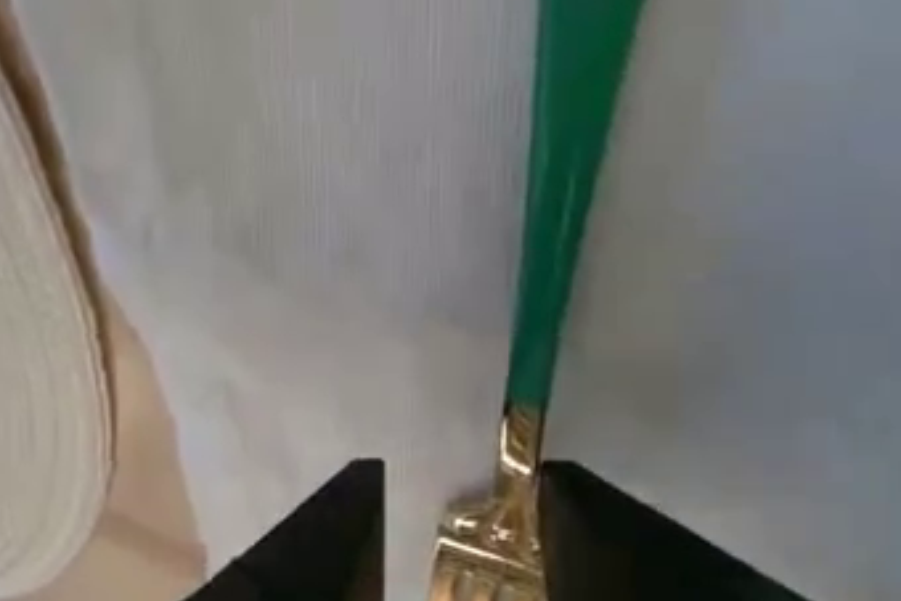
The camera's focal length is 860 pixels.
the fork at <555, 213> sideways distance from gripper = 0.7 centimetres right
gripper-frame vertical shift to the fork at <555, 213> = 3.9 centimetres up
